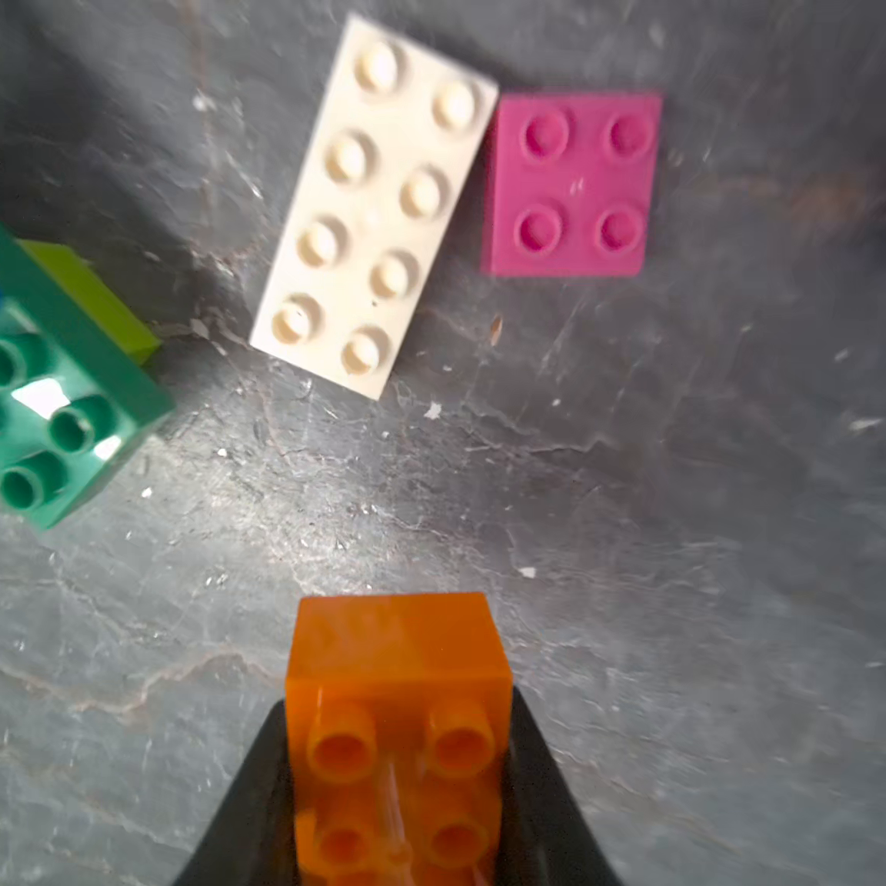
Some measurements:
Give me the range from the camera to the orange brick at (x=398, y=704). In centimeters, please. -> roughly 7.3 cm
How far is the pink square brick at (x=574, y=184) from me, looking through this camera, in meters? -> roughly 0.107 m
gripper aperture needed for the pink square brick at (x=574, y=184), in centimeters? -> roughly 3.4 cm
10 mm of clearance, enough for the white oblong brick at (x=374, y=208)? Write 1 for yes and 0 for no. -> 0
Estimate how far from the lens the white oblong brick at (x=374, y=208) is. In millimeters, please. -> roughly 110 mm
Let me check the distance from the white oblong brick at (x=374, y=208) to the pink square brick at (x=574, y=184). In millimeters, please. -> roughly 42 mm
